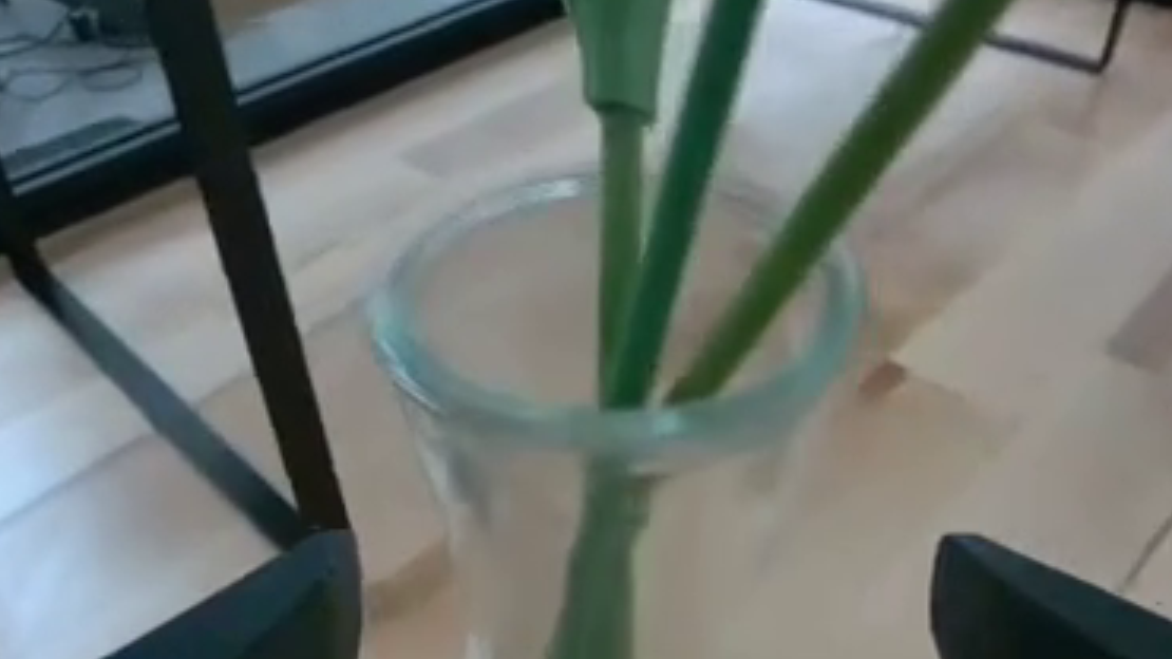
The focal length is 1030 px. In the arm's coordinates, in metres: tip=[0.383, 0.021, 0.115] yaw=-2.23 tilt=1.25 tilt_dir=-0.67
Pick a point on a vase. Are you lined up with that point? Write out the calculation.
Vase: at (606, 502)
Going straight down, the gripper lands at: (651, 577)
Error right in the picture ≈ -0.006 m
Error up in the picture ≈ 0.001 m
Picture right, in the arm's axes = (cos(yaw), sin(yaw)) = (cos(-2.23), sin(-2.23)) = (-0.612, -0.790)
Picture up, in the arm's axes = (-sin(yaw), cos(yaw)) = (0.790, -0.612)
Move = error right * picture right + error up * picture up = -0.006 * (-0.612, -0.790) + 0.001 * (0.790, -0.612) = (0.004, 0.004) m
New position = tip + move = (0.383, 0.021) + (0.004, 0.004) = (0.387, 0.025) m
Distance to move = sqrt(0.004^2 + 0.004^2) = 0.006 m
Lined up (within 0.02 m)? 0.006 < 0.02, so yes
